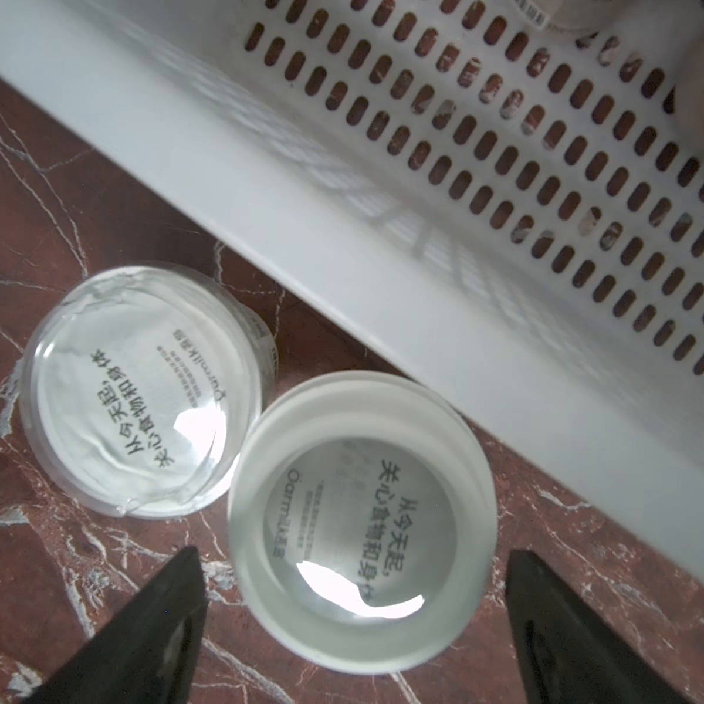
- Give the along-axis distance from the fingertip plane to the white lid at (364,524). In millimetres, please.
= 12
